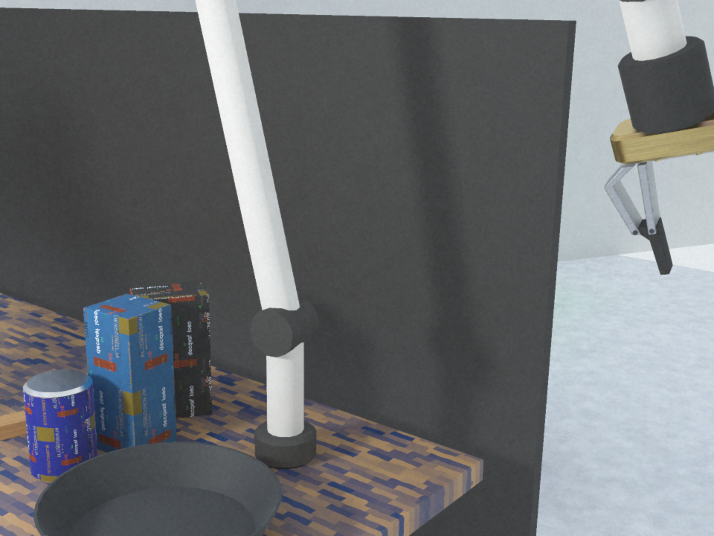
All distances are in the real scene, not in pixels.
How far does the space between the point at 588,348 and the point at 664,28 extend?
322.7 cm

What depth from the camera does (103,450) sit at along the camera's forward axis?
3.596 feet

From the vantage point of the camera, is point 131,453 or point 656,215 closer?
point 656,215

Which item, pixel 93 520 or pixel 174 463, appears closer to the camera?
pixel 93 520

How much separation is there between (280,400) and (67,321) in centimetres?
63.8

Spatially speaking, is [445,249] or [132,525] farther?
[445,249]

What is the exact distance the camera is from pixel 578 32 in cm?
480.8

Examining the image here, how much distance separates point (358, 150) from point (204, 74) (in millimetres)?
316

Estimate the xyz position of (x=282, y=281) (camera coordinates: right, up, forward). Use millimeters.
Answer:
(-83, -15, 1022)

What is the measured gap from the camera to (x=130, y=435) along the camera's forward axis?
1063 millimetres

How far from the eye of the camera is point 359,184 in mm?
1279

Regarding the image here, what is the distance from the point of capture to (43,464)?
3.323 ft

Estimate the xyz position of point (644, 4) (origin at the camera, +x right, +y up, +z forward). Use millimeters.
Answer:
(226, 207, 721)

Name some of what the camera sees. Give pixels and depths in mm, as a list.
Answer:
- can (59, 422): 999 mm

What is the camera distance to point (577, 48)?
15.852ft

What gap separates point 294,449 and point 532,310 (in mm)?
344

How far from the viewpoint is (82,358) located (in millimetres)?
1385

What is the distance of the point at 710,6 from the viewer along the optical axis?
5.123 meters
